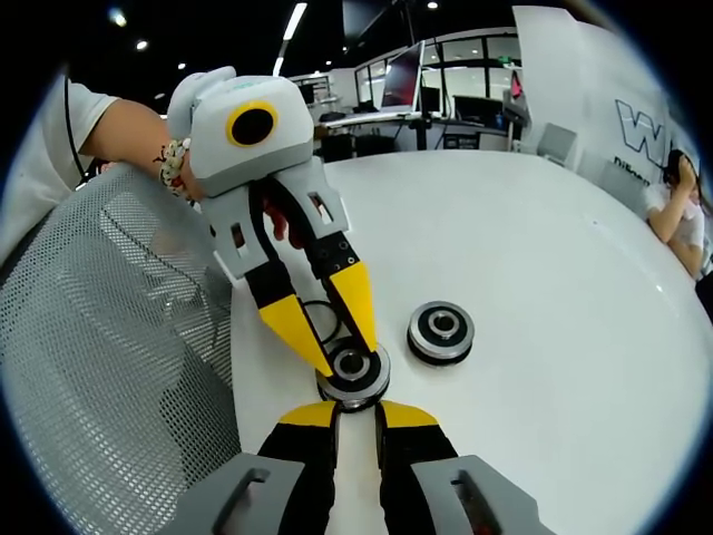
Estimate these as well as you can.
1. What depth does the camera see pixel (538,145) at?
148.4 cm
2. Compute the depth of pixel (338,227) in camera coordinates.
13.3 cm
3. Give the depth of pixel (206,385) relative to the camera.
13.9 cm
